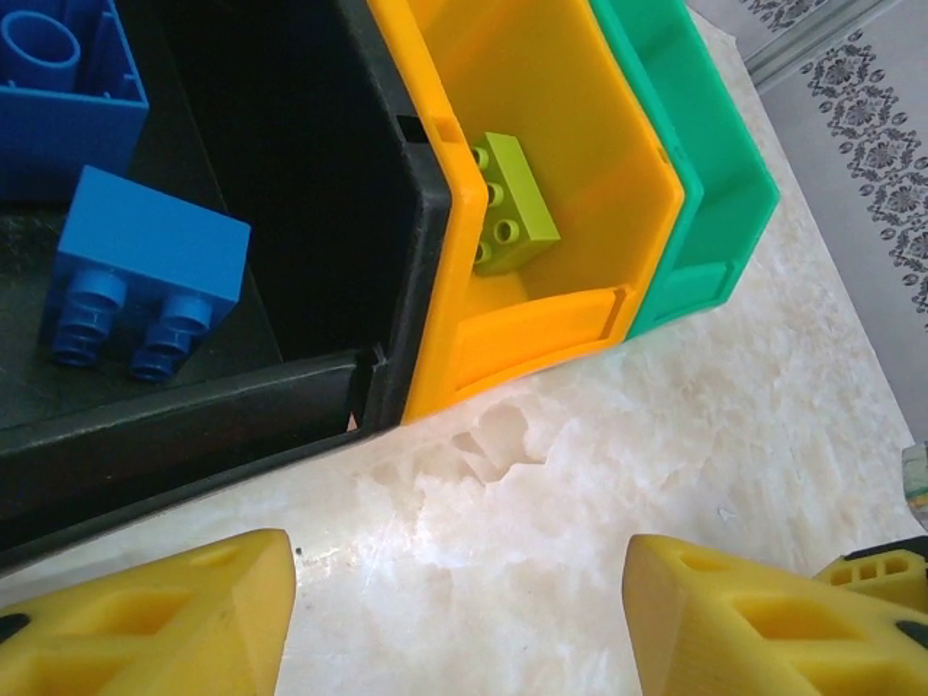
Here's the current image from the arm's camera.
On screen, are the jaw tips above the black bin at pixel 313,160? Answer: No
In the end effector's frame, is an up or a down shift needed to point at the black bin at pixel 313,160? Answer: Up
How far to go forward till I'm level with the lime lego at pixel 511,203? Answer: Approximately 15.3 cm
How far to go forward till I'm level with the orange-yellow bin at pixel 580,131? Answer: Approximately 16.8 cm
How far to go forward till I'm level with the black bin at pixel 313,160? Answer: Approximately 7.7 cm
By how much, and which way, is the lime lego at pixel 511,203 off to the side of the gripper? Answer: Right by 2.0 cm
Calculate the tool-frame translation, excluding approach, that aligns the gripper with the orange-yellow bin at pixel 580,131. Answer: Right by 4.7 cm / up by 5.2 cm
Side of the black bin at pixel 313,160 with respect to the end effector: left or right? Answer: Left
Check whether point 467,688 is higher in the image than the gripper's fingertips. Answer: No
